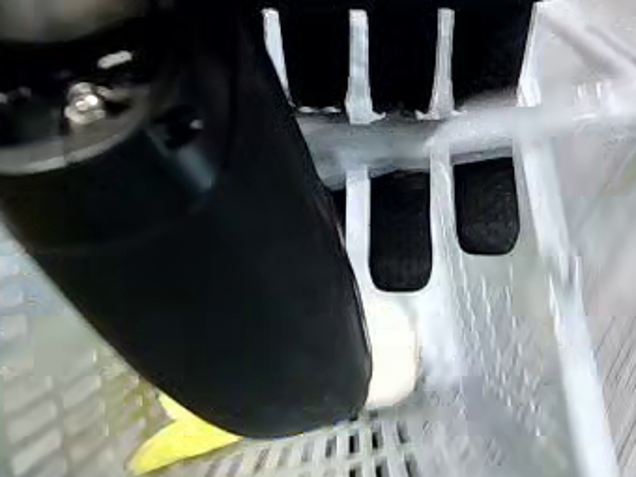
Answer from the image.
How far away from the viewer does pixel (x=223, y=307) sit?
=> Roughly 7.1 cm.
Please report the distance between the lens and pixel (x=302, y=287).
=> Roughly 7.6 cm.
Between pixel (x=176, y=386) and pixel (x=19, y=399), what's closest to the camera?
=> Pixel (x=176, y=386).
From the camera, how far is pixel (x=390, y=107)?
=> Roughly 12.4 cm.
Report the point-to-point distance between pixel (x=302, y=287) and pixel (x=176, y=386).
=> Roughly 2.3 cm.
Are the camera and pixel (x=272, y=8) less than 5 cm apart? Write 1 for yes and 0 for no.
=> 0
